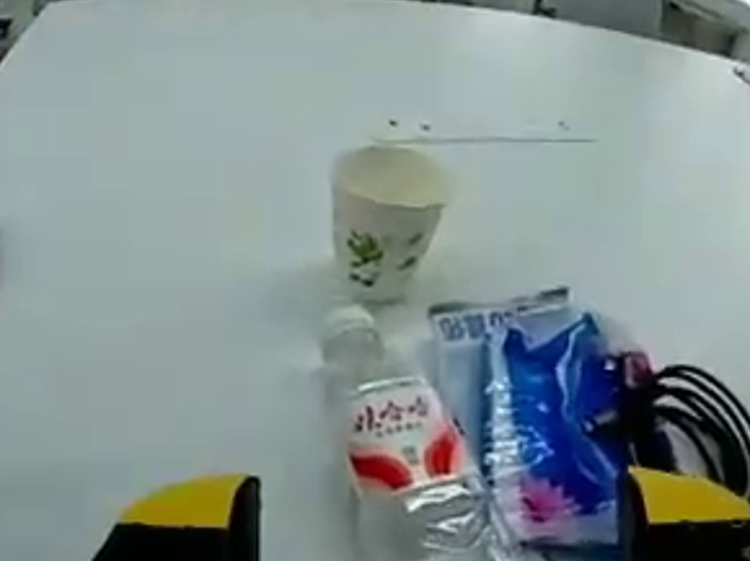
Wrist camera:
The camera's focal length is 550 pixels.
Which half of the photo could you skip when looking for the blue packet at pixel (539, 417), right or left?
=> left
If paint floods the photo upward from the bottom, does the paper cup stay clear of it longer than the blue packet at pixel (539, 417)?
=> yes
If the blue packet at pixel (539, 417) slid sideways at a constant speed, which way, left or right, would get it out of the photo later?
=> left
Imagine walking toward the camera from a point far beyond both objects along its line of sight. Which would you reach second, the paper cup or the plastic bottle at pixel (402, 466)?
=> the plastic bottle
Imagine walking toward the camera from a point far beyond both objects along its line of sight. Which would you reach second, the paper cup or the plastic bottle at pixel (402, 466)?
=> the plastic bottle
